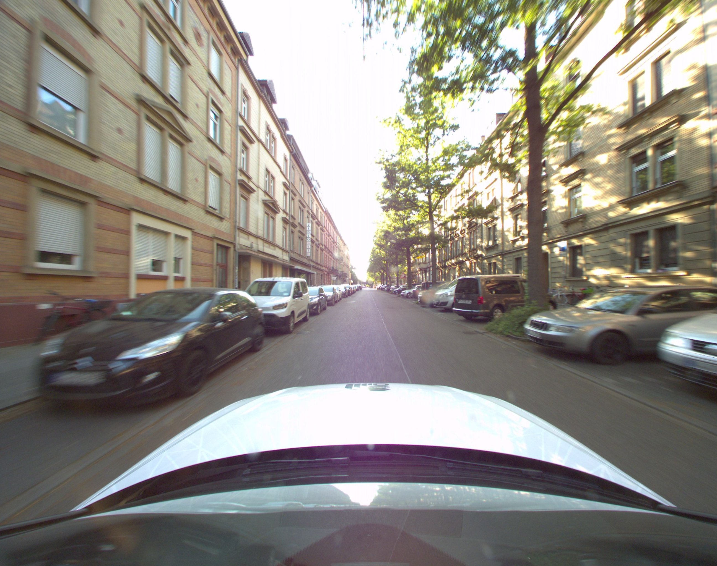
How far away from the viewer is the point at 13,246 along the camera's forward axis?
5.93m

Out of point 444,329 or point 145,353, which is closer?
point 145,353

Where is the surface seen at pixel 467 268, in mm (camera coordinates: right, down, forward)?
(12409, -1562, 31977)

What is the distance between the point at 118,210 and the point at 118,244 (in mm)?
1066

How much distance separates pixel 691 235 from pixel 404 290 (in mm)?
21875

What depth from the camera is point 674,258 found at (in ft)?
34.8

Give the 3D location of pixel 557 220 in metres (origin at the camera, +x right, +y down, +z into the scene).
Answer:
(12.31, -3.80, 17.03)

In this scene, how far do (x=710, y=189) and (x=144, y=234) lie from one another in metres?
19.8

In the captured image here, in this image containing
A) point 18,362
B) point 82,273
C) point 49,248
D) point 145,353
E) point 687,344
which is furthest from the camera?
point 82,273

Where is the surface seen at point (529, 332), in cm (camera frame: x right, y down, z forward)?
(373, 115, 604)

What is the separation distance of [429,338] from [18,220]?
10.2 metres

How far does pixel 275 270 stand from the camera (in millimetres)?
23134

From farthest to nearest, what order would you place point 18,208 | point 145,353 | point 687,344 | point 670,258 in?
1. point 670,258
2. point 18,208
3. point 687,344
4. point 145,353

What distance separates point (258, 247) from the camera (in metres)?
19.1

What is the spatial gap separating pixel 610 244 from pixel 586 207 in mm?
2642

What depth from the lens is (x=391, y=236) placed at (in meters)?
29.7

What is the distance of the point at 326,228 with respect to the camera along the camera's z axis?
51.1 m

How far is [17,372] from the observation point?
423 cm

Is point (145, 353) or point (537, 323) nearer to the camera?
point (145, 353)

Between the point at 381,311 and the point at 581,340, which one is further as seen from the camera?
the point at 381,311

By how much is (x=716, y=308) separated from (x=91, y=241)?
1361 cm

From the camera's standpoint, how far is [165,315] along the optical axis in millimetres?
4180

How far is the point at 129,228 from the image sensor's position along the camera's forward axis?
29.1 feet
